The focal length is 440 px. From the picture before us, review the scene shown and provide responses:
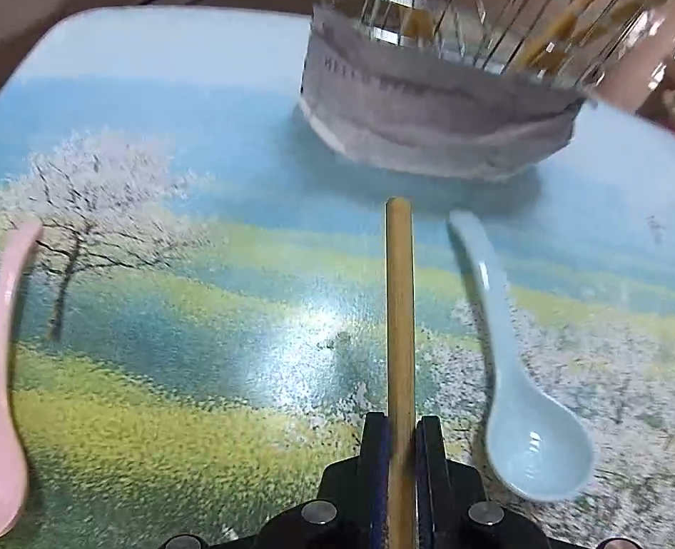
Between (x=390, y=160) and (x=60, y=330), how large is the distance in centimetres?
19.0

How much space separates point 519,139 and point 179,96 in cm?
20.1

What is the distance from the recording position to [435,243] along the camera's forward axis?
0.22 meters

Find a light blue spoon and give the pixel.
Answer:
[525, 396]

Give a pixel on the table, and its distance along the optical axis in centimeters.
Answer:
[143,268], 19.4 centimeters

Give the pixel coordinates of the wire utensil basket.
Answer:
(443, 111)

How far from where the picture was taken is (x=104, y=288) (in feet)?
0.61

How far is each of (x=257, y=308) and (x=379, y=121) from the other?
11.0cm

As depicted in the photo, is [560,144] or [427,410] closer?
[427,410]

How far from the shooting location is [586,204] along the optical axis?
0.26m

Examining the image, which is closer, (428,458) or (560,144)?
(428,458)

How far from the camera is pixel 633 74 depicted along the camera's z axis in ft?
2.83

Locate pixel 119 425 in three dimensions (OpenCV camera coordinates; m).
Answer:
(-0.094, 0.061, 0.162)

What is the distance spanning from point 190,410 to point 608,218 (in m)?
0.28

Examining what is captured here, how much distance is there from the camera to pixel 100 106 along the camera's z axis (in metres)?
0.23

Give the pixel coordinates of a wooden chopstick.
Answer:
(398,325)

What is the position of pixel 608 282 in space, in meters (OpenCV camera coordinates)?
(0.164, 0.002, 0.231)

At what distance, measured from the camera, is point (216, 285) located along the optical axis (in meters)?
0.20

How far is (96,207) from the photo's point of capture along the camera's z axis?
20.3 centimetres

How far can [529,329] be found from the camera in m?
0.21

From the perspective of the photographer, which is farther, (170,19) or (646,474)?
(170,19)
